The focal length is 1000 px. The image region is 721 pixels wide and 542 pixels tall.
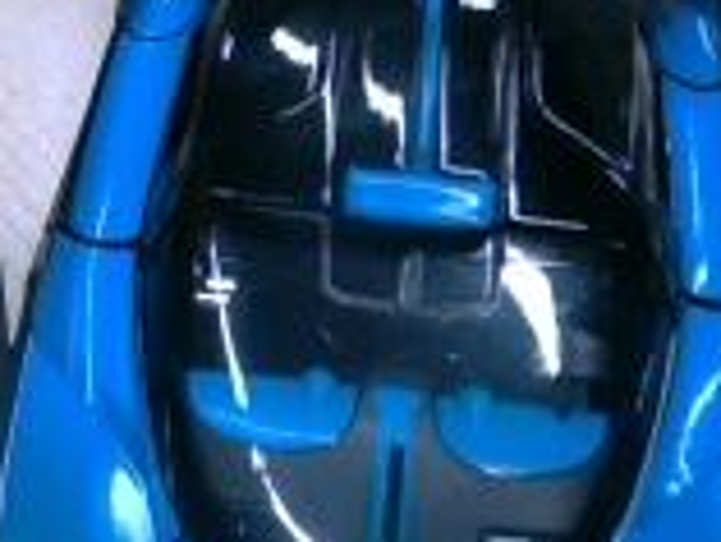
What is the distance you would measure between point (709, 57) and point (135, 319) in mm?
60

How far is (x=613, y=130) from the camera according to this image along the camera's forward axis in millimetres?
83

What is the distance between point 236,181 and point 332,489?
0.085ft

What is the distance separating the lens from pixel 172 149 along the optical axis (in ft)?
0.295

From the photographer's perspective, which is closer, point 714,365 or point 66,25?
point 714,365

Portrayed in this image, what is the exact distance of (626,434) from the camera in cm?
7.9

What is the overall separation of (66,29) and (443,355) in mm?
76

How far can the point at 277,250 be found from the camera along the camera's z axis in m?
0.080

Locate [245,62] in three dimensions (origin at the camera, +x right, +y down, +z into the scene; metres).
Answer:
(-0.010, -0.018, 0.085)

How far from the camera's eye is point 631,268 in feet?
0.264

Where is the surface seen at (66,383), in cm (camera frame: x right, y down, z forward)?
(-2.4, 0.9, 8.0)

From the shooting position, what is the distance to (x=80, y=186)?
0.090 m

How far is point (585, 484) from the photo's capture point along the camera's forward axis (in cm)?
7.8

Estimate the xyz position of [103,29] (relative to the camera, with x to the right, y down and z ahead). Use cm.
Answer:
(-3.3, -3.1, 12.7)

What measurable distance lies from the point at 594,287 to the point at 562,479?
15mm

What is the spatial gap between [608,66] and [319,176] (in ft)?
0.089

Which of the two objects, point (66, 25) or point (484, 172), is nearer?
point (484, 172)

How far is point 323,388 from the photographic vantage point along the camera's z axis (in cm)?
7.9

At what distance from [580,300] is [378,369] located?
0.055ft

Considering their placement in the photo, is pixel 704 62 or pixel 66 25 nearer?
pixel 704 62

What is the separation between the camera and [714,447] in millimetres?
79
